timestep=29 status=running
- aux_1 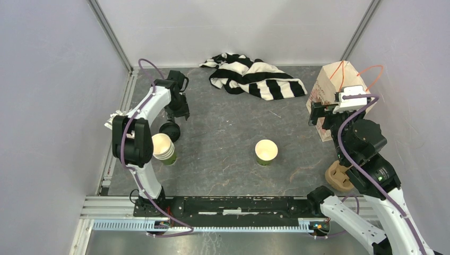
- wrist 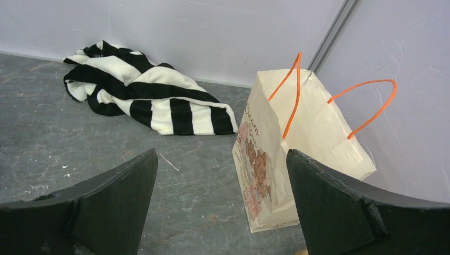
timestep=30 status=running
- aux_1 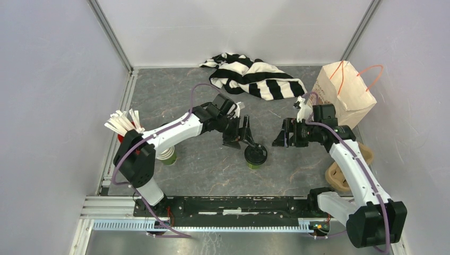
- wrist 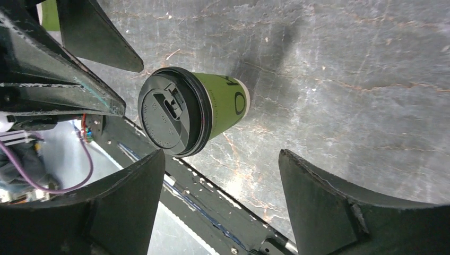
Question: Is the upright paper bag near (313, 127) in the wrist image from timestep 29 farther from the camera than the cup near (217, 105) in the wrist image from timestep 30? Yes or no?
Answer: yes

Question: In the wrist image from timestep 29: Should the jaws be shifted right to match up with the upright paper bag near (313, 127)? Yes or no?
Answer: yes

